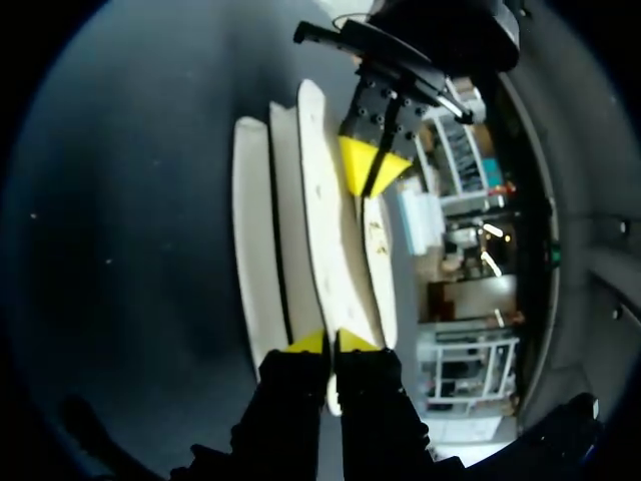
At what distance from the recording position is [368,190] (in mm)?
144

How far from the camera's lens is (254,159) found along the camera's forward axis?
0.139 meters

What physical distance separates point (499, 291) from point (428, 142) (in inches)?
109.05

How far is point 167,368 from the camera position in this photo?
0.230ft

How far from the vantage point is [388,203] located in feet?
1.313

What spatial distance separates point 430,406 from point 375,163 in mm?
4760

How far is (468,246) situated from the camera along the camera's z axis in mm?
3115

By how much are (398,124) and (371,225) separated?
0.078 metres

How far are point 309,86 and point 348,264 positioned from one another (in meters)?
0.124

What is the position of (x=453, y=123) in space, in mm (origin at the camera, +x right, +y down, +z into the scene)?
(1572, -1607, 2050)

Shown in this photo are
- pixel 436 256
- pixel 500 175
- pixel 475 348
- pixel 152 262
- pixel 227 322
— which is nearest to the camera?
pixel 152 262

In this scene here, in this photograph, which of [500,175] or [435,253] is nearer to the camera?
[500,175]

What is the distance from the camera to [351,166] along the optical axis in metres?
0.132

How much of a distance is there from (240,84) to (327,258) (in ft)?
0.534

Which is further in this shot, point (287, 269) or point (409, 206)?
point (409, 206)

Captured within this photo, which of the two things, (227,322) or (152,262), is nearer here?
(152,262)

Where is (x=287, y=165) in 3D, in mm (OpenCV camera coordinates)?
(-30, -58, 139)

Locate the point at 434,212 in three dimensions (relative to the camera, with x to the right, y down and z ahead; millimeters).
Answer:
(819, -286, 1530)

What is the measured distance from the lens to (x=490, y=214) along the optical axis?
7.774 ft

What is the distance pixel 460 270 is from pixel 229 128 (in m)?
3.971

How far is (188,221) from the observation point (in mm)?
96

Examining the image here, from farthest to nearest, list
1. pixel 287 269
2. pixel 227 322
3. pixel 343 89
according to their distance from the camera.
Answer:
1. pixel 343 89
2. pixel 287 269
3. pixel 227 322

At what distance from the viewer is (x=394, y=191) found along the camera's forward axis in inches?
18.28
